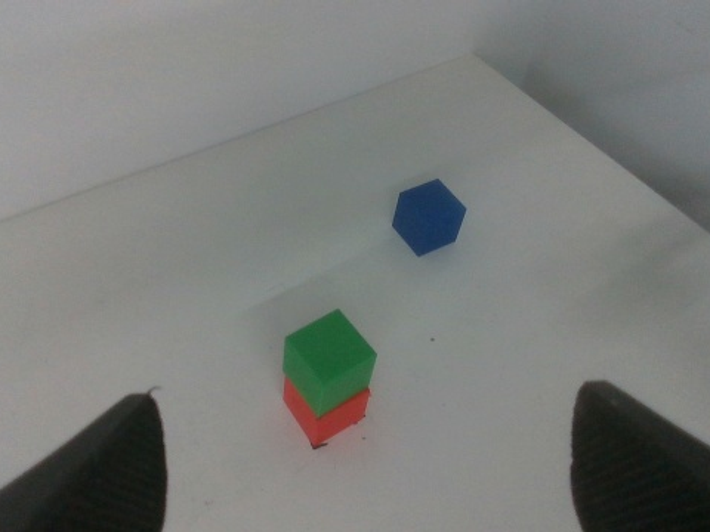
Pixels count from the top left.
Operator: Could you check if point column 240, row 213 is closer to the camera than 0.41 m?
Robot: nope
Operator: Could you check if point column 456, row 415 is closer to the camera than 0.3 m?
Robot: nope
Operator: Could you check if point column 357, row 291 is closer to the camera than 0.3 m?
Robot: nope
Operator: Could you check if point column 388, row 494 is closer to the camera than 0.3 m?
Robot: nope
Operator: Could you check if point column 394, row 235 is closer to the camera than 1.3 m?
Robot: yep
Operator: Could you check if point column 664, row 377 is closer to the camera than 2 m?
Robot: yep
